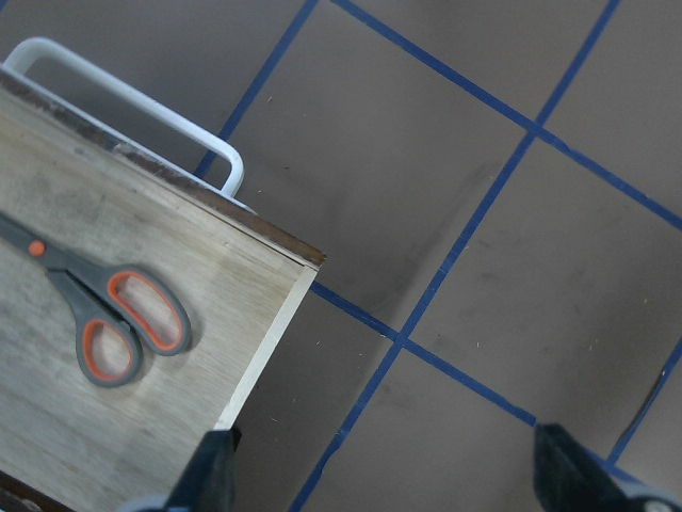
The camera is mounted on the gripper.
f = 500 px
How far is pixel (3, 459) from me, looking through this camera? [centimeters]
33.2

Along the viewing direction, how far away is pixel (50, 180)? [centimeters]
34.8

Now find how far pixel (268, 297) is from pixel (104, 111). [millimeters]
256

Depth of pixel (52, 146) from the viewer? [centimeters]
35.0

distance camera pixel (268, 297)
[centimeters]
35.5

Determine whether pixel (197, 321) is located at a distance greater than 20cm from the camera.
yes

